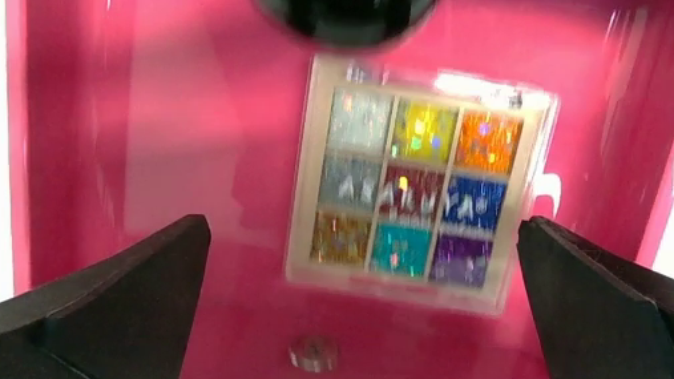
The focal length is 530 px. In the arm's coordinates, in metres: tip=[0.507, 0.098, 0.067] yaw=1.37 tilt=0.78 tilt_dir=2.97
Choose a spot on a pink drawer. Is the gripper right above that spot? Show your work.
Pink drawer: pixel (138, 91)
Where the gripper would land: (364, 216)
Offset right in the picture ≈ -0.067 m
Offset up in the picture ≈ 0.038 m
Picture right, in the arm's axes = (cos(yaw), sin(yaw)) = (cos(1.37), sin(1.37)) = (0.199, 0.980)
Picture up, in the arm's axes = (-sin(yaw), cos(yaw)) = (-0.980, 0.199)
Move = offset right · picture right + offset up · picture up = -0.067 · (0.199, 0.980) + 0.038 · (-0.980, 0.199) = (-0.051, -0.058) m
New position = tip + move = (0.507, 0.098) + (-0.051, -0.058) = (0.456, 0.040) m
Length of the move = √((-0.051)² + (-0.058)²) = 0.077 m
Lined up (within 0.02 m)? 0.077 ≥ 0.02, so no
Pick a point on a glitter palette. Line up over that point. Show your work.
Glitter palette: pixel (416, 190)
Where the gripper would land: (364, 216)
Offset right in the picture ≈ 0.017 m
Offset up in the picture ≈ 0.008 m
Picture right, in the arm's axes = (cos(yaw), sin(yaw)) = (cos(1.37), sin(1.37)) = (0.199, 0.980)
Picture up, in the arm's axes = (-sin(yaw), cos(yaw)) = (-0.980, 0.199)
Move = offset right · picture right + offset up · picture up = 0.017 · (0.199, 0.980) + 0.008 · (-0.980, 0.199) = (-0.004, 0.018) m
New position = tip + move = (0.507, 0.098) + (-0.004, 0.018) = (0.503, 0.116) m
Length of the move = √((-0.004)² + 0.018²) = 0.018 m
Lined up before the move (within 0.02 m)? 0.018 < 0.02, so yes
